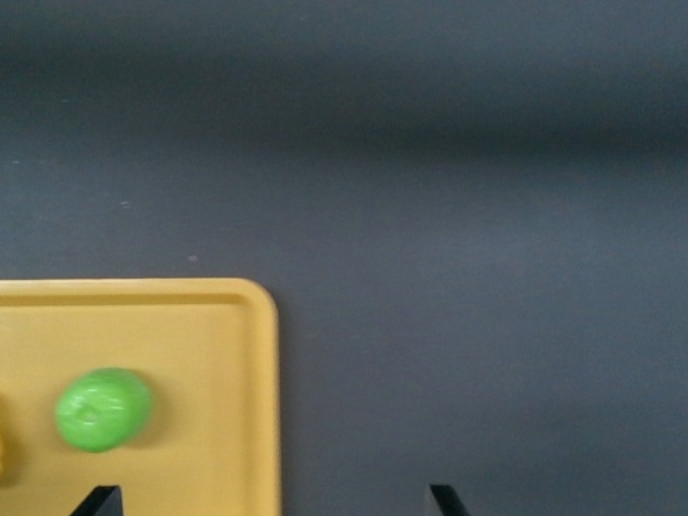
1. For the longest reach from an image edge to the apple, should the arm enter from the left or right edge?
Right.
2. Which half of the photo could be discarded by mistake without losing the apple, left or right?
Right.
